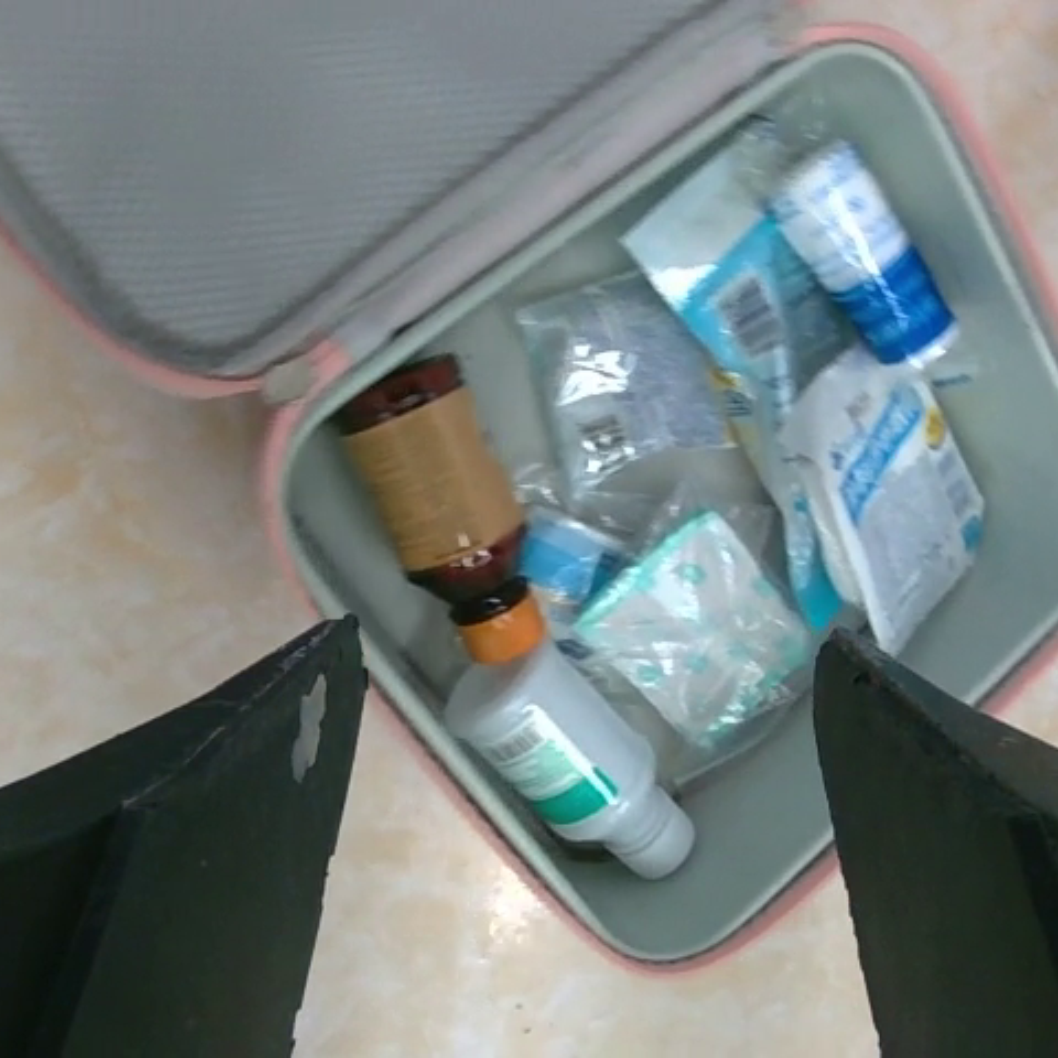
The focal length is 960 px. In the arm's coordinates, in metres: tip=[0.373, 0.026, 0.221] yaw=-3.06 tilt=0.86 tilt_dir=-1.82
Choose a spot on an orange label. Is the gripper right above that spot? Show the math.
Orange label: at (437, 479)
Going straight down, the gripper lands at: (396, 556)
Error right in the image ≈ 0.010 m
Error up in the image ≈ 0.024 m
Image right, in the arm's axes = (cos(yaw), sin(yaw)) = (cos(-3.06), sin(-3.06)) = (-0.997, -0.082)
Image up, in the arm's axes = (-sin(yaw), cos(yaw)) = (0.082, -0.997)
Move = error right × image right + error up × image up = 0.010 × (-0.997, -0.082) + 0.024 × (0.082, -0.997) = (-0.008, -0.025) m
Goal = tip + move = (0.373, 0.026) + (-0.008, -0.025) = (0.365, 0.001) m
Distance to move = √((-0.008)² + (-0.025)²) = 0.026 m
Lined up (within 0.02 m)? 0.026 ≥ 0.02, so no
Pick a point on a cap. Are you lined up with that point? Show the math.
Cap: at (497, 618)
Going straight down, the gripper lands at: (396, 556)
Error right in the image ≈ 0.031 m
Error up in the image ≈ -0.021 m
Image right, in the arm's axes = (cos(yaw), sin(yaw)) = (cos(-3.06), sin(-3.06)) = (-0.997, -0.082)
Image up, in the arm's axes = (-sin(yaw), cos(yaw)) = (0.082, -0.997)
Move = error right × image right + error up × image up = 0.031 × (-0.997, -0.082) + (-0.021) × (0.082, -0.997) = (-0.033, 0.018) m
Goal = tip + move = (0.373, 0.026) + (-0.033, 0.018) = (0.340, 0.044) m
Distance to move = √((-0.033)² + 0.018²) = 0.038 m
Lined up (within 0.02 m)? 0.038 ≥ 0.02, so no
